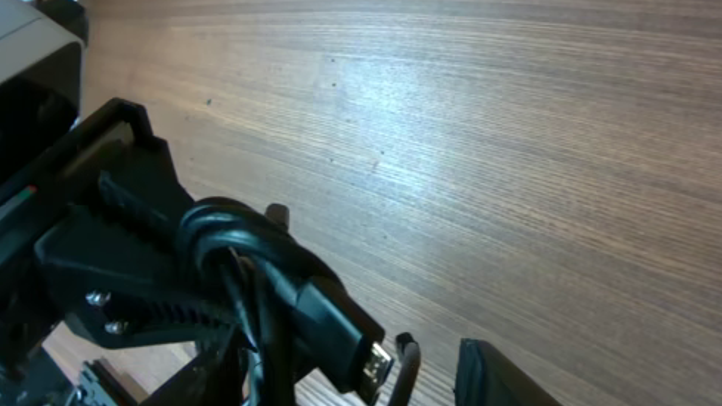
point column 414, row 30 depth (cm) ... 42.6
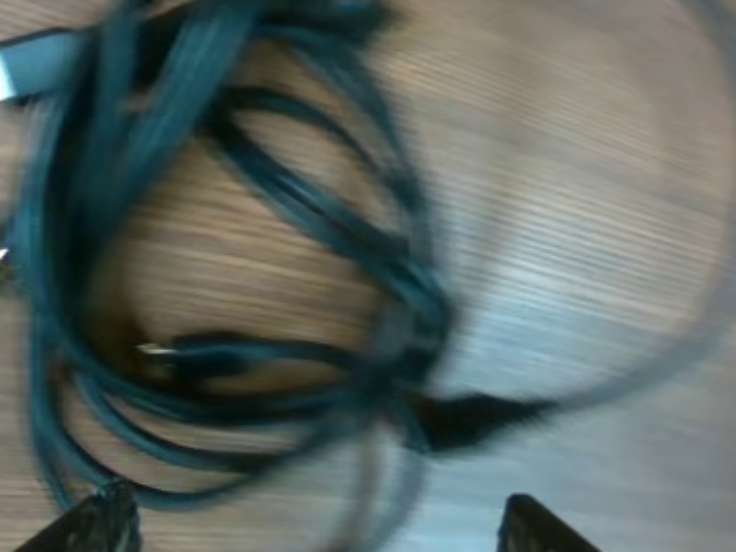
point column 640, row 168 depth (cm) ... 26.2
